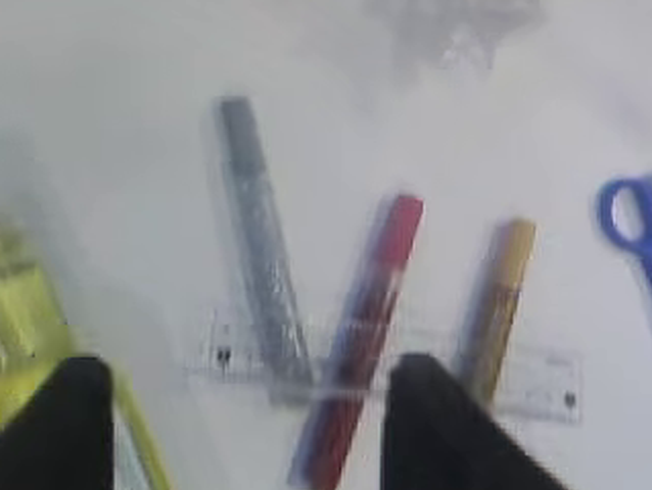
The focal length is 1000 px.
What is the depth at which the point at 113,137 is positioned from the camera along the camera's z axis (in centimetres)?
39.1

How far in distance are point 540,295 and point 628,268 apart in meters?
0.048

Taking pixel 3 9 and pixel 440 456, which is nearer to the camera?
pixel 440 456

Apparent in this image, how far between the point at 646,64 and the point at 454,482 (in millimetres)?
443

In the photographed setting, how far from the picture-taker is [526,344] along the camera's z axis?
0.442 metres

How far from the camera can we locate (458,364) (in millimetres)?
430

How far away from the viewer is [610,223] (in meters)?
0.472

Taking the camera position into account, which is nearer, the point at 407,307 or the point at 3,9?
the point at 3,9

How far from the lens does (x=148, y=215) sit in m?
0.392

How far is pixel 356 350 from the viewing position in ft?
1.344

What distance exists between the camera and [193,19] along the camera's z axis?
16.23 inches

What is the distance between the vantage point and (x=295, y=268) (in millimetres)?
412

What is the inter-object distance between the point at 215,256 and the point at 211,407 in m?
0.058

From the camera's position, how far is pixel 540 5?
0.481 m

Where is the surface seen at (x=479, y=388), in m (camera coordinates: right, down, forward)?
(0.062, 0.058, 0.425)

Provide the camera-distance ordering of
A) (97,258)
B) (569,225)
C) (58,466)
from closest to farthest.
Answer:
1. (58,466)
2. (97,258)
3. (569,225)

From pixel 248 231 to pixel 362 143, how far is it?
6.8 centimetres

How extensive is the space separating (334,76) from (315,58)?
0.011 metres

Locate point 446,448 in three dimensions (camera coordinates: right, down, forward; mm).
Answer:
(11, 19, 98)

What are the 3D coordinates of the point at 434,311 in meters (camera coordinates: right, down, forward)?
(0.045, 0.027, 0.433)

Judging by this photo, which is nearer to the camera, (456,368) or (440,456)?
(440,456)

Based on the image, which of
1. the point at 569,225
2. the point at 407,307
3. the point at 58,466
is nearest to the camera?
the point at 58,466

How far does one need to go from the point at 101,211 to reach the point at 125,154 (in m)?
0.025
